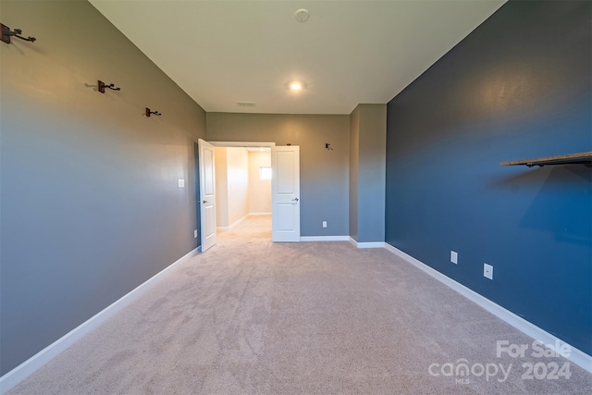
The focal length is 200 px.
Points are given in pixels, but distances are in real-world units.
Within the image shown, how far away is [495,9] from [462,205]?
1.74 m

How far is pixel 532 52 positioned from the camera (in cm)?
153

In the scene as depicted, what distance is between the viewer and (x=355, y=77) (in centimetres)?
283

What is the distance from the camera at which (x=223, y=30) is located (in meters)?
1.98

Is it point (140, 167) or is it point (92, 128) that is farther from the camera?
point (140, 167)

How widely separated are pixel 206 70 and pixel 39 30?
4.95ft

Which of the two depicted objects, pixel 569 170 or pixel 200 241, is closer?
pixel 569 170

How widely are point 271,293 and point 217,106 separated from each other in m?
3.41

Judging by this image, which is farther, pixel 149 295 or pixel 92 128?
pixel 149 295

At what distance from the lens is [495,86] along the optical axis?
1791 millimetres

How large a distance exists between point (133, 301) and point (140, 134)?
176cm

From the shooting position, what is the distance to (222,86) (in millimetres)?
3055

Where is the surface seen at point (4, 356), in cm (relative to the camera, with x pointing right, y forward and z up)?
(-165, 116, -90)

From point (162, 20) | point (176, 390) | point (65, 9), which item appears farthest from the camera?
point (162, 20)

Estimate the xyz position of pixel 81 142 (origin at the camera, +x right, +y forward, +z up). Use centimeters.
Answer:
(-169, 161, 43)

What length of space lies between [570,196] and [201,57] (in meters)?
3.48

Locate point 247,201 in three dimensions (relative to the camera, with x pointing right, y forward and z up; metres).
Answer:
(-1.92, 8.09, -0.15)

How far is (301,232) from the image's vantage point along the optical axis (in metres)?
4.38

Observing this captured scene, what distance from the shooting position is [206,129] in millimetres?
4113

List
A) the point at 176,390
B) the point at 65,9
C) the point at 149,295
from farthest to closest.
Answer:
the point at 149,295 → the point at 65,9 → the point at 176,390

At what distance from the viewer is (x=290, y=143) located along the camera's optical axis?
429 centimetres

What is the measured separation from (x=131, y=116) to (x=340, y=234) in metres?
3.87

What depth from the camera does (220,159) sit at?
5.55 metres
